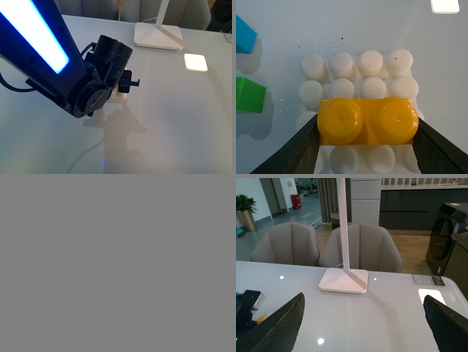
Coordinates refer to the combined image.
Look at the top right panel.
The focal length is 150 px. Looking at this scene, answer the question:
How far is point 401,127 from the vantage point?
76 millimetres

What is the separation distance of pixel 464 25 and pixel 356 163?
0.722 feet

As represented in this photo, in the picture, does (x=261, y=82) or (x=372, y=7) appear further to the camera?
(x=372, y=7)

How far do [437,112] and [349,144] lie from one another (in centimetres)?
12.3

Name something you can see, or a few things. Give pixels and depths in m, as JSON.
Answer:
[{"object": "yellow block", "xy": [367, 121], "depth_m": 0.088}, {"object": "green brick", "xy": [248, 95], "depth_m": 0.142}, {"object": "blue brick", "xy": [244, 34], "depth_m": 0.173}]

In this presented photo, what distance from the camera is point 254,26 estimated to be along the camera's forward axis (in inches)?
7.89

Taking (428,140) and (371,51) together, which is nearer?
(428,140)

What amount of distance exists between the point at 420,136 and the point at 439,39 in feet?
0.52

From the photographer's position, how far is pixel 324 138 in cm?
8.8

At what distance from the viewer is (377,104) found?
0.09 metres

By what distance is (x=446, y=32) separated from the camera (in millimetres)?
190

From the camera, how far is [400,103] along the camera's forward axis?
0.263 feet

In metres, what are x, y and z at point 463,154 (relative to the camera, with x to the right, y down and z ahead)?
(0.051, 0.030, 0.065)

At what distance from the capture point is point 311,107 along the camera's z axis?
147 mm

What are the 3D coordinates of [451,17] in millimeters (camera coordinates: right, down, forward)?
(136, -97, 196)

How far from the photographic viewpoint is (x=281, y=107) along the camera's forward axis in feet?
0.55

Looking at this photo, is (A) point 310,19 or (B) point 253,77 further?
(A) point 310,19

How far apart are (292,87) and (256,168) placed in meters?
0.13
